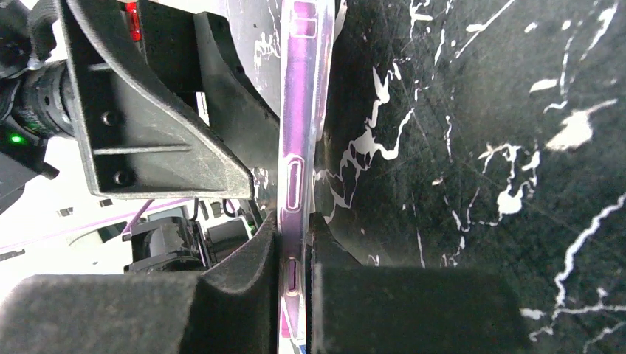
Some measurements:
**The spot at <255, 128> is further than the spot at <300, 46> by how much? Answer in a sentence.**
I'd say 110 mm.

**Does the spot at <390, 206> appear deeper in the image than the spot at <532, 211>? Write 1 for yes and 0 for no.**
1

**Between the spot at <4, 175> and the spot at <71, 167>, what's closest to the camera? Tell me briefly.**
Looks like the spot at <4, 175>.

